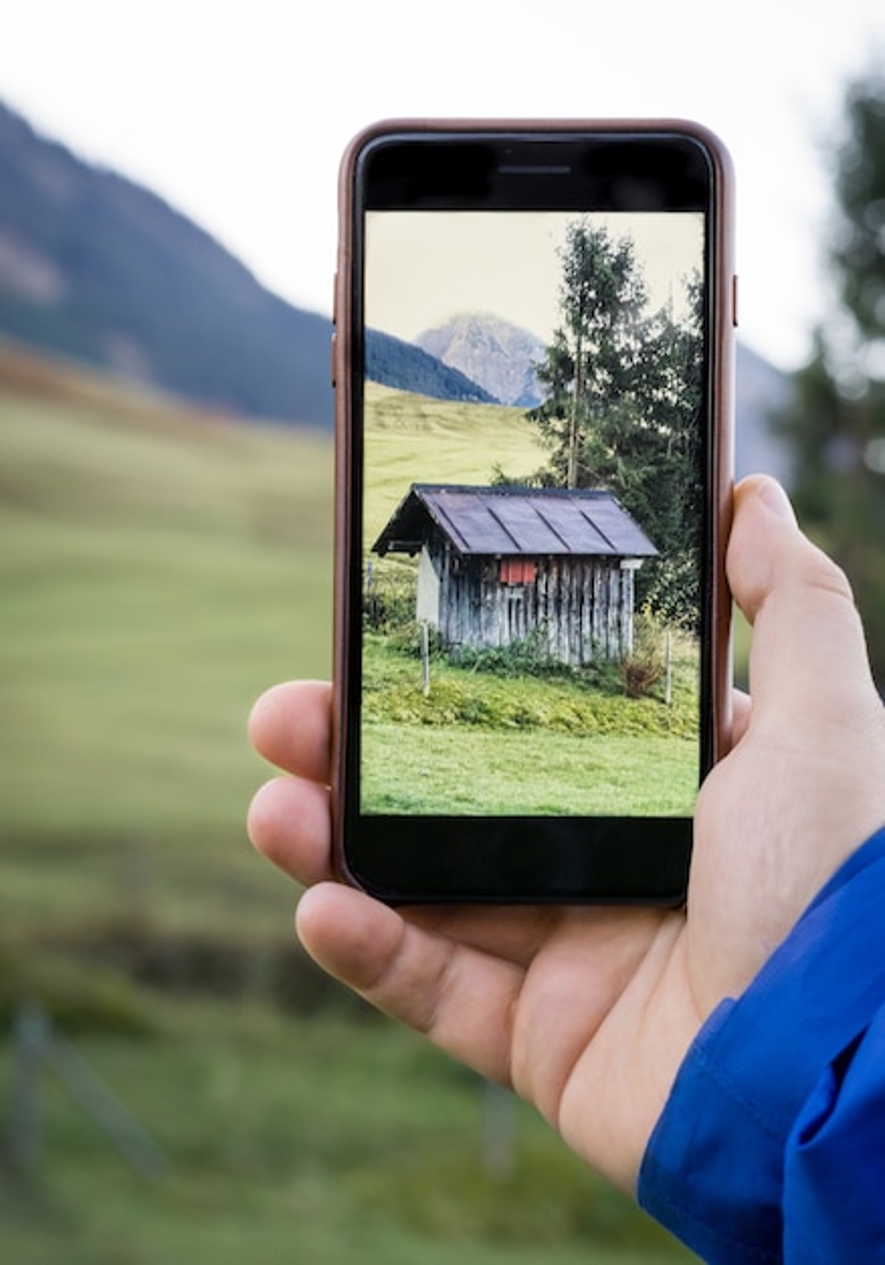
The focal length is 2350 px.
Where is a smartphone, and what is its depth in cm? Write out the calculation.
Location: (532, 508)
Edges: (520, 902), (544, 126)
Apparent span = sqrt((544 - 520)^2 + (902 - 126)^2) = 776 px
Physical span ≈ 15.9 cm
Distance from the camera = focal length * physical span / apparent span = 2350 * 15.9 / 776 = 48.2 cm
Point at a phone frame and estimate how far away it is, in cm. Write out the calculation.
Location: (514, 841)
Edges: (508, 902), (568, 120)
Apparent span = sqrt((568 - 508)^2 + (902 - 120)^2) = 784 px
Physical span ≈ 16.0 cm
Distance from the camera = focal length * physical span / apparent span = 2350 * 16.0 / 784 = 48.0 cm
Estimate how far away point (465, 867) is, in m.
0.48
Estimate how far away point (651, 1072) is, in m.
0.46
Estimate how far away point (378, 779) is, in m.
0.48
